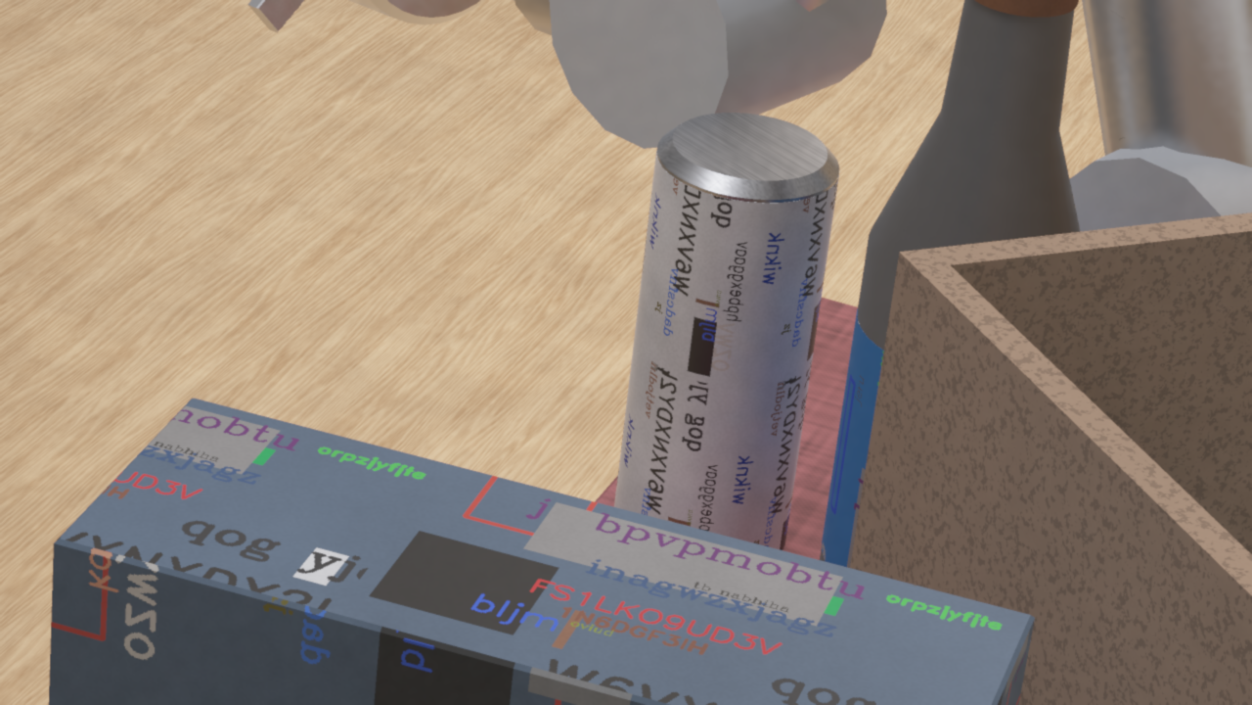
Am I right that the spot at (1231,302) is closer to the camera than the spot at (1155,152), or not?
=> yes
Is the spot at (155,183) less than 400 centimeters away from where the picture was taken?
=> yes
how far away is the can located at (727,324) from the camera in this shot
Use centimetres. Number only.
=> 101.3
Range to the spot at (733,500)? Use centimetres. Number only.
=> 104.2
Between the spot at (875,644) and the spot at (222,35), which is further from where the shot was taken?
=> spot at (222,35)
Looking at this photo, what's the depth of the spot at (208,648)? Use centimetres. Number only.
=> 63.1
